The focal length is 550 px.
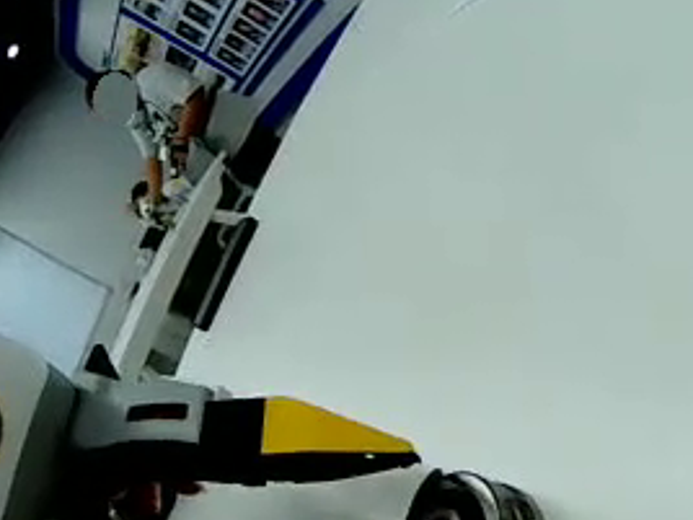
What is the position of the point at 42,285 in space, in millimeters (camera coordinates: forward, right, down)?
(4093, -2560, 191)

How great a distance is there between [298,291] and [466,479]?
0.28 m

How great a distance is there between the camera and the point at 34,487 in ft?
0.49

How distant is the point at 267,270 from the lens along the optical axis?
0.52m

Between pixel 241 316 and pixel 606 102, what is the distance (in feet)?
1.31

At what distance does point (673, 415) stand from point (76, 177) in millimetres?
4856

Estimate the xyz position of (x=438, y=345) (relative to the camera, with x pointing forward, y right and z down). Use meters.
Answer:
(0.217, 0.037, 0.035)

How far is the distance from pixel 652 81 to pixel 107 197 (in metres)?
4.70

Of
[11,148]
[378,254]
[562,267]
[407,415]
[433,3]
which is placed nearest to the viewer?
[562,267]

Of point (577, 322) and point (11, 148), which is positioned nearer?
point (577, 322)

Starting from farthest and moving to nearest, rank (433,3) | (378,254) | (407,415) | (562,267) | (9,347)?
1. (433,3)
2. (378,254)
3. (407,415)
4. (562,267)
5. (9,347)

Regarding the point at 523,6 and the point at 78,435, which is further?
the point at 523,6

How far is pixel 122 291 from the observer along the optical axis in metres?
4.32

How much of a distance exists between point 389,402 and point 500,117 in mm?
153

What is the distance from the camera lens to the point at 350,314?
0.31 m

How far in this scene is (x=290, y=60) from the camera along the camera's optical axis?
3283mm

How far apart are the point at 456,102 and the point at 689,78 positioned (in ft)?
0.59

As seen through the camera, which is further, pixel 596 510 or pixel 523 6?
pixel 523 6

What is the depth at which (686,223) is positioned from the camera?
0.444 feet

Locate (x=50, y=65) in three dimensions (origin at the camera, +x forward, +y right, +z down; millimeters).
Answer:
(4264, -2740, -1765)

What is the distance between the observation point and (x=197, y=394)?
0.17 metres

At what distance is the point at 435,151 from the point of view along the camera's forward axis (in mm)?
317

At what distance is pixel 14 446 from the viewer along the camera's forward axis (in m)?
0.14
